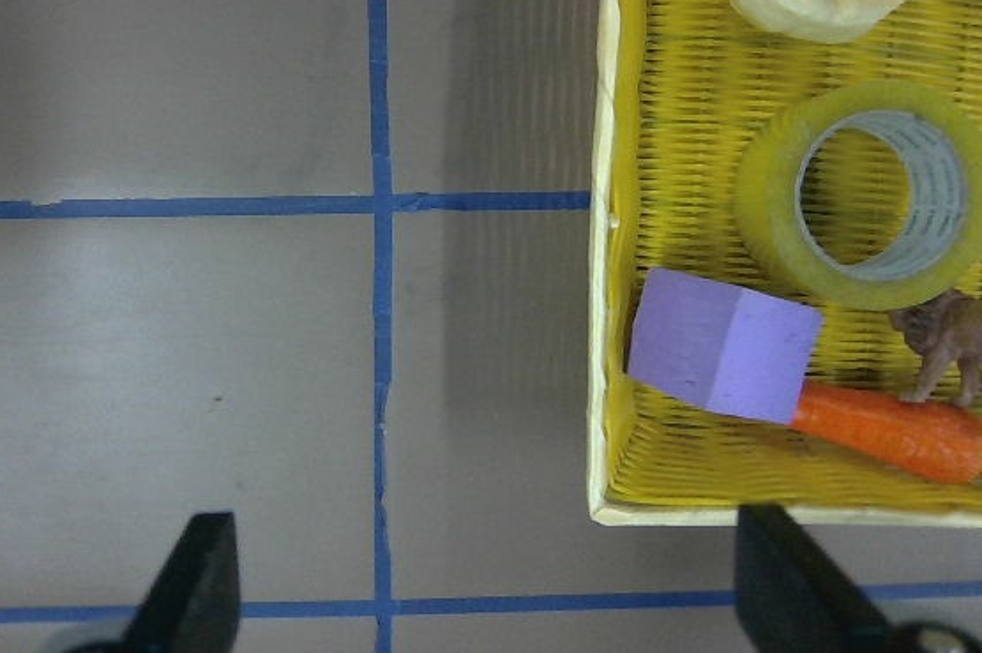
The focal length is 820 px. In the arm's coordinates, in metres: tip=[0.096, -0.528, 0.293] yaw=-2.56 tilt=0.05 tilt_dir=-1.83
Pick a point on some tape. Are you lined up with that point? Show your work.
Tape: pixel (933, 136)
Spot straight below the gripper: (428, 297)
Error right in the image ~ 0.244 m
Error up in the image ~ 0.081 m
Image right, in the arm's axes = (cos(yaw), sin(yaw)) = (cos(-2.56), sin(-2.56)) = (-0.836, -0.549)
Image up, in the arm's axes = (-sin(yaw), cos(yaw)) = (0.549, -0.836)
Move = error right * image right + error up * image up = 0.244 * (-0.836, -0.549) + 0.081 * (0.549, -0.836) = (-0.160, -0.202) m
Target = tip + move = (0.096, -0.528) + (-0.160, -0.202) = (-0.064, -0.730) m
Distance to move = sqrt((-0.160)**2 + (-0.202)**2) = 0.258 m
Lined up (within 0.02 m)? 0.258 >= 0.02, so no
